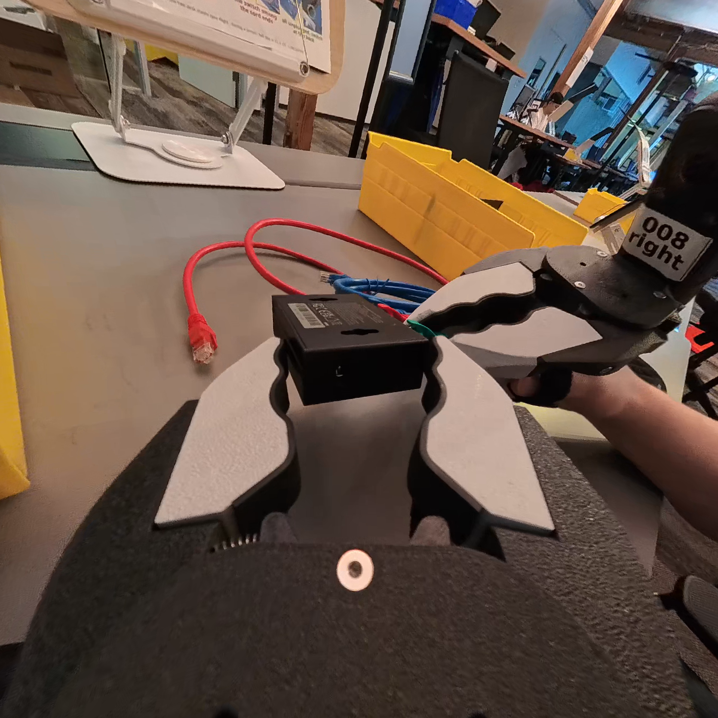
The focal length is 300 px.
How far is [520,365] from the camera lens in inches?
5.68

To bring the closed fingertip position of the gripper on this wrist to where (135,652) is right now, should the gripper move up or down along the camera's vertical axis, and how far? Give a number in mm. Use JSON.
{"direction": "down", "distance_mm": 48}

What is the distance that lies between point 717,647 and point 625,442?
0.275 m

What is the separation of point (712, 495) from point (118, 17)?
0.604 meters

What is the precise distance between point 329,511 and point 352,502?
15 mm

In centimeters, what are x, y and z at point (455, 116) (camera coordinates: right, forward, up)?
(38.8, 121.3, 97.8)

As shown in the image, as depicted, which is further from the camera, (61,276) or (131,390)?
(61,276)

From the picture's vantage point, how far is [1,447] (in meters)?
0.097

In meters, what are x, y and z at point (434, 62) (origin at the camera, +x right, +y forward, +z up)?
(0.536, 2.132, 2.097)

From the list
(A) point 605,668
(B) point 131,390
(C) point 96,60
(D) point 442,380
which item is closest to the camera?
(A) point 605,668

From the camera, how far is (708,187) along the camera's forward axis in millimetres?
134

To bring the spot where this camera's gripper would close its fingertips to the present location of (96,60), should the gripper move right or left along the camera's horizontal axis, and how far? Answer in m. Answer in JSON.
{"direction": "left", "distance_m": 2.415}

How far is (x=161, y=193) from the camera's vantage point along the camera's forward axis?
336 millimetres

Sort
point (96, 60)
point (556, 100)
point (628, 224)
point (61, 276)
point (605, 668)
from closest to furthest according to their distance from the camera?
1. point (605, 668)
2. point (61, 276)
3. point (628, 224)
4. point (96, 60)
5. point (556, 100)

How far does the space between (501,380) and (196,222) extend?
33.2 centimetres

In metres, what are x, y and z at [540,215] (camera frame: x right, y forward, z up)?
(0.286, 0.473, 0.225)

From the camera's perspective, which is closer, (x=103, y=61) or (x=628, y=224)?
(x=628, y=224)

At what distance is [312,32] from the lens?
1.151 feet

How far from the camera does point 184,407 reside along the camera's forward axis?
8.6cm

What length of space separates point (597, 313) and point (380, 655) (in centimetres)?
18.6

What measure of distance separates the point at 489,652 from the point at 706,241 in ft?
0.671

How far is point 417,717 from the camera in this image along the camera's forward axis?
0.120ft

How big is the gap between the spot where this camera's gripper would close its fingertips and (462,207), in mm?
301

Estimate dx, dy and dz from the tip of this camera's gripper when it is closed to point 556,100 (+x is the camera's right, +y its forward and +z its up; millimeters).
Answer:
(2519, 3701, 3288)

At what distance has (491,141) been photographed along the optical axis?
1.458 meters

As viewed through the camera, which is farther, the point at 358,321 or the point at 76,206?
the point at 76,206

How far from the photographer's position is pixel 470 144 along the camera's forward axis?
53.19 inches
